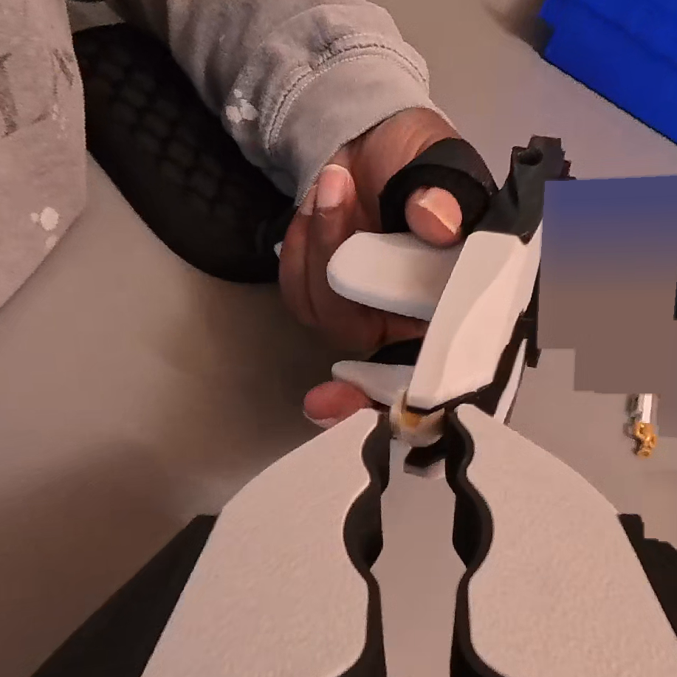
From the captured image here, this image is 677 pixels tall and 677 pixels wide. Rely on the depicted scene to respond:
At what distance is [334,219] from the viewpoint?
21.5cm

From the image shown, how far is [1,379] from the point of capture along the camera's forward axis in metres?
0.27

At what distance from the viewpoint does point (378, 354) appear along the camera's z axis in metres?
0.22

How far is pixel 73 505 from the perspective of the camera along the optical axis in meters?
0.24

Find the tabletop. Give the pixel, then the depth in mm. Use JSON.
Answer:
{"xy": [55, 475], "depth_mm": 245}

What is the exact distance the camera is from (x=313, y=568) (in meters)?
0.08
